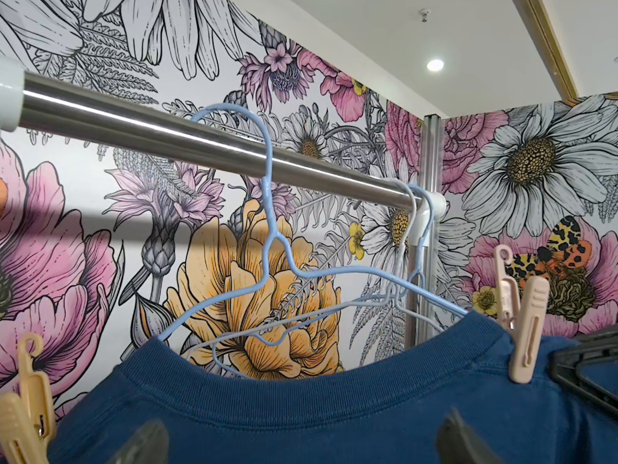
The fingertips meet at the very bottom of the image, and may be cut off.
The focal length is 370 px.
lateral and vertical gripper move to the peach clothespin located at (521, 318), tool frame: 0.127 metres to the right, then 0.053 metres down.
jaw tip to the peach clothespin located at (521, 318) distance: 0.178 metres.
